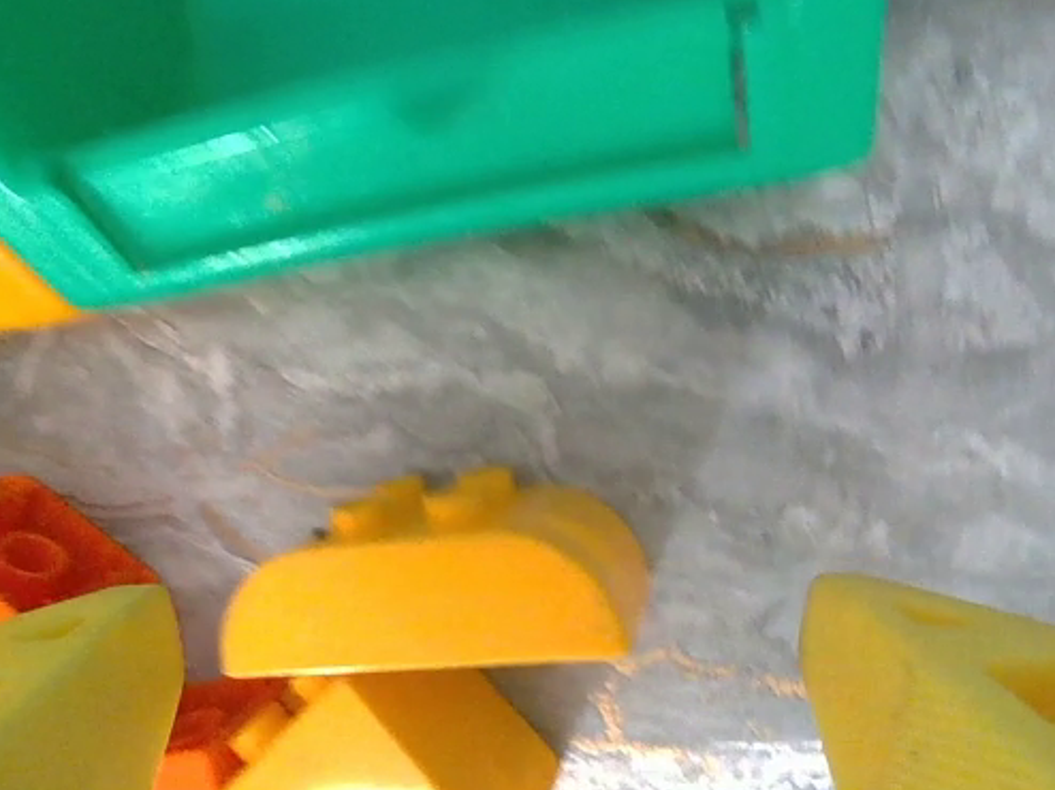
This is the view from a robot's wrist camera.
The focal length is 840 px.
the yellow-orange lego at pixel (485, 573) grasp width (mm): 25
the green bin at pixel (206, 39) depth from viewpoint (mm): 161
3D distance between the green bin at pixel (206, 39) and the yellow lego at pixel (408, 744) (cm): 13.0
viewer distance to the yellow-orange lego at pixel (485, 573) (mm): 118
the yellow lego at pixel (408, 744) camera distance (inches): 4.8
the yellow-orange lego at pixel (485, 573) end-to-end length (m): 0.063
